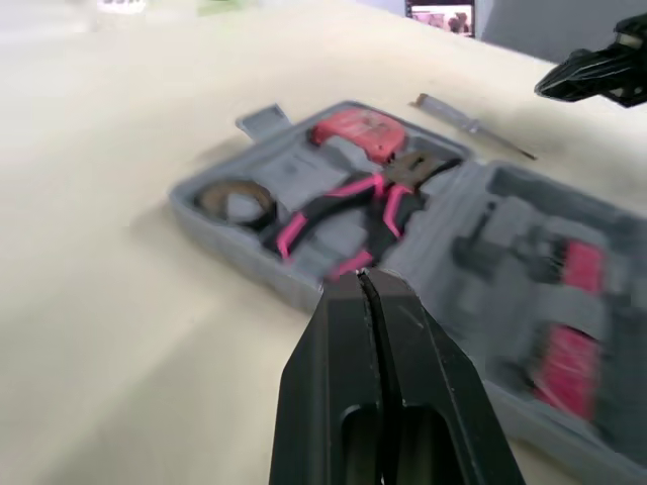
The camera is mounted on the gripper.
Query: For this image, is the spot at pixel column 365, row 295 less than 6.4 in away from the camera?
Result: yep
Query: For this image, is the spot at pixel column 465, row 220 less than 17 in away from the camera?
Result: yep
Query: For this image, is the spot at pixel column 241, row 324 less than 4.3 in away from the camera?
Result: nope
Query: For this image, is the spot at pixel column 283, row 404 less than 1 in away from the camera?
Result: nope
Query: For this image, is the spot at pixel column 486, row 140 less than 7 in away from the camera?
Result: nope
